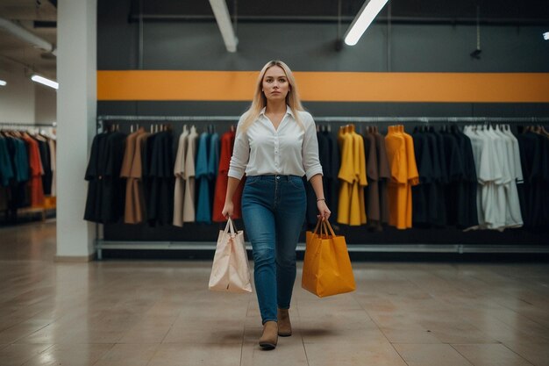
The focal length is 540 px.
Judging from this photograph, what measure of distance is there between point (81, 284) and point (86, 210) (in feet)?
4.61

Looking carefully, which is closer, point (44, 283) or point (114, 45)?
point (44, 283)

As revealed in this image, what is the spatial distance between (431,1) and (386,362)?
547 centimetres

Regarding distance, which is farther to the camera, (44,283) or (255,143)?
(44,283)

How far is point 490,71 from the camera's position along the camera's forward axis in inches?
271

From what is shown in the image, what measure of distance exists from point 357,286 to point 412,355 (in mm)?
2161

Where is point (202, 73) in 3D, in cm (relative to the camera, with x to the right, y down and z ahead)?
(-91, -139, 679)

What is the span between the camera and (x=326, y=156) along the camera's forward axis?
602 centimetres

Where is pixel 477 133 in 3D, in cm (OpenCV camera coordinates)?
(239, -58, 633)

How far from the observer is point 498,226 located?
6.13 meters

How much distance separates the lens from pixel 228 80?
6.76 metres

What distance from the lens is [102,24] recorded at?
6.84 m

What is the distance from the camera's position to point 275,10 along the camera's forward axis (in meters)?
6.87

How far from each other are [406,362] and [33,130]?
13.5 metres

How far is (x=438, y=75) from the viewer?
6.79 metres

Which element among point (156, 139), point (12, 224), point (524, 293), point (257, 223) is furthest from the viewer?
point (12, 224)

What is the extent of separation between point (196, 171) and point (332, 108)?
1916mm

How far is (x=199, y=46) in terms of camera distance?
685 centimetres

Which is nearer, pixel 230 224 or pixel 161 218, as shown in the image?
pixel 230 224

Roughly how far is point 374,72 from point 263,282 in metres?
4.49

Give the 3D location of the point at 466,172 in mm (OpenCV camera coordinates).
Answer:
(2169, -119, 6078)

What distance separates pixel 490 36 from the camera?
271 inches

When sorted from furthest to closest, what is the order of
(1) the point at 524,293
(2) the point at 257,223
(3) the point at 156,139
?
(3) the point at 156,139 > (1) the point at 524,293 > (2) the point at 257,223
